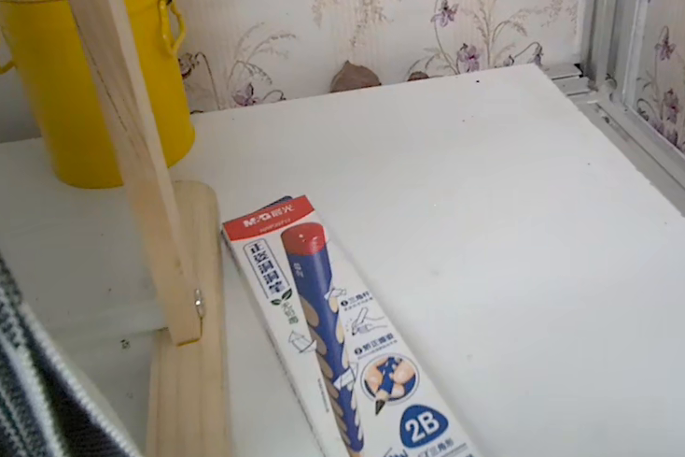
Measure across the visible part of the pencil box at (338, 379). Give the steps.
True span ~ 4.9 cm
Endpoints: (297, 398), (410, 347)
Span in the image = sqrt((410 - 297)**2 + (398 - 347)**2) = 124 px
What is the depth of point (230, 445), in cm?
23.7
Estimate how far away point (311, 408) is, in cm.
24.2
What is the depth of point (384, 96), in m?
0.480
